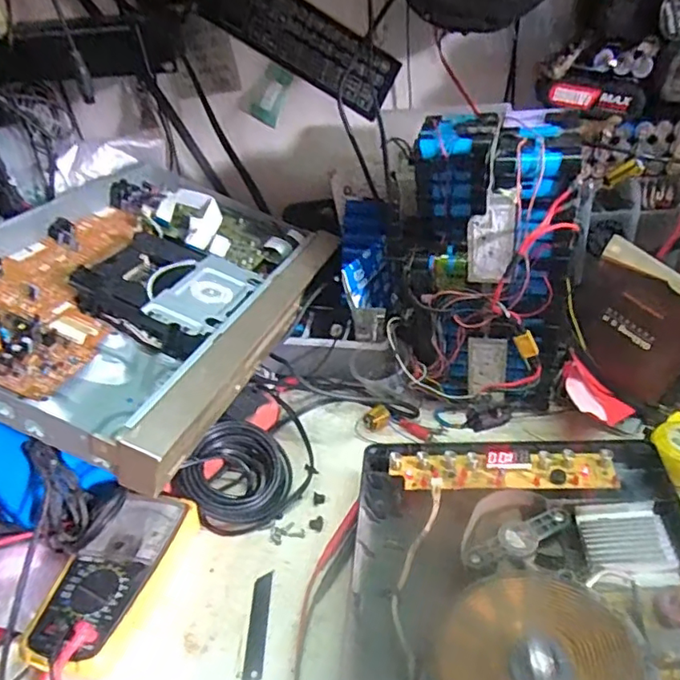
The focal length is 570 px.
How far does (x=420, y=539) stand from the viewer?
18.61 inches

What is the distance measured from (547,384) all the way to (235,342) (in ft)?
1.11

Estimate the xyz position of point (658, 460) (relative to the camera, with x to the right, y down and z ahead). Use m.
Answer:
(0.285, 0.108, 0.487)

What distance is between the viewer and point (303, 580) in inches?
19.21

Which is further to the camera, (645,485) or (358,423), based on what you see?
(358,423)

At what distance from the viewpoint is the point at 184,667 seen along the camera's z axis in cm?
43.8

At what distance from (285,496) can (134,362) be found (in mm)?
194

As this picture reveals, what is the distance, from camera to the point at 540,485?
1.594 ft

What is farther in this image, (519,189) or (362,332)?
(362,332)

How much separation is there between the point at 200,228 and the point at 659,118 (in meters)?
0.49

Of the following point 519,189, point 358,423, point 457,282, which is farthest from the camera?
point 358,423

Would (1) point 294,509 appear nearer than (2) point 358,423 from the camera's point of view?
Yes

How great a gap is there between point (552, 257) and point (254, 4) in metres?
0.43

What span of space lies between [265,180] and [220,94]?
11.2 cm

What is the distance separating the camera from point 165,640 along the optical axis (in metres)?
0.46

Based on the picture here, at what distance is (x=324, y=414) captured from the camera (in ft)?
2.20

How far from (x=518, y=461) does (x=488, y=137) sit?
0.949 feet

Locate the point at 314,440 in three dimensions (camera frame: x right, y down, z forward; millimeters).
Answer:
(-28, 113, 625)

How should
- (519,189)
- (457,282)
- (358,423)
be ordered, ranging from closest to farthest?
1. (519,189)
2. (457,282)
3. (358,423)

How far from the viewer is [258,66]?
70.7 cm

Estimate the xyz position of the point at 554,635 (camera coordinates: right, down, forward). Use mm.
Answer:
(146, 201, 363)

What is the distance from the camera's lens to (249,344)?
51.5 centimetres

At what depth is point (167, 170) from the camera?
0.78 meters
